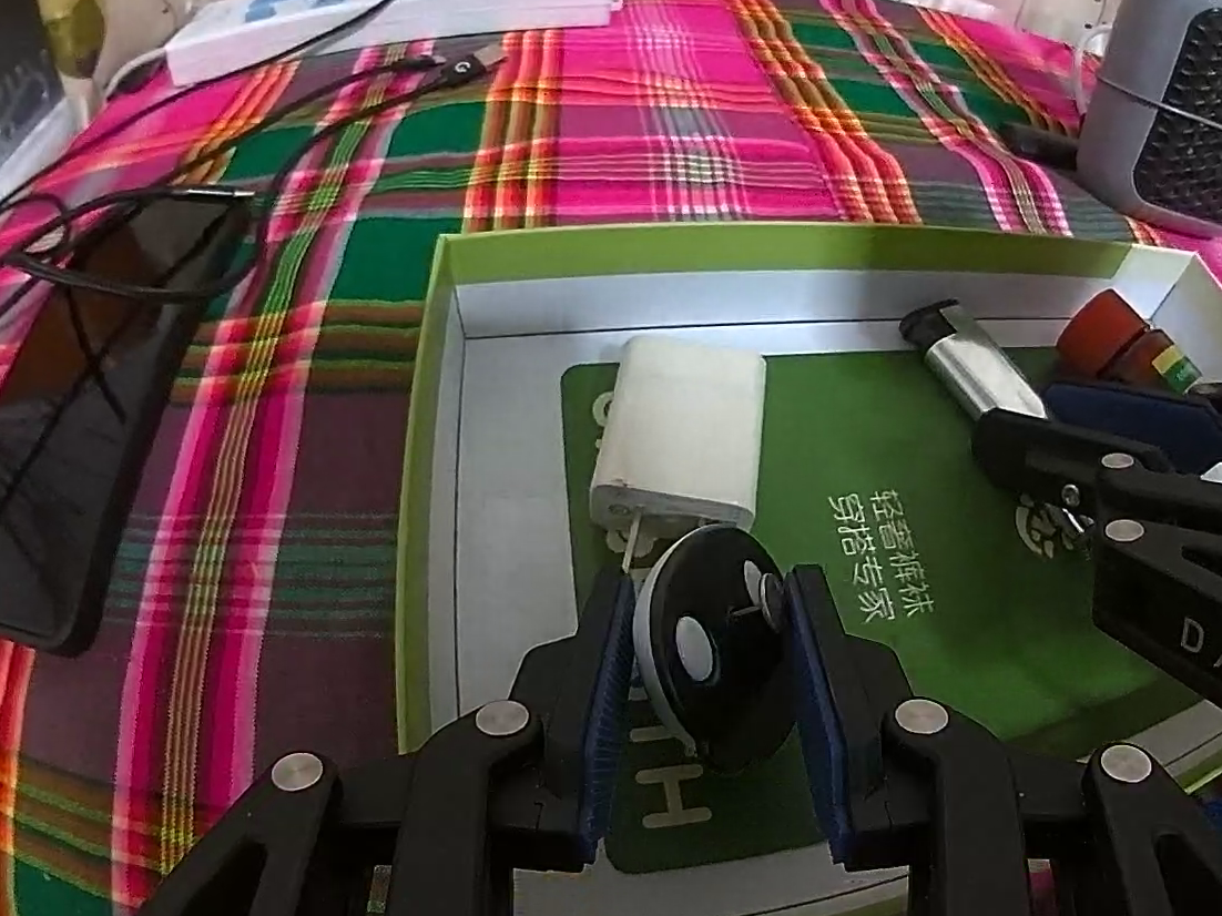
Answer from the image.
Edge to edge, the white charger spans 31 millimetres.
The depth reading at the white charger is 140 millimetres.
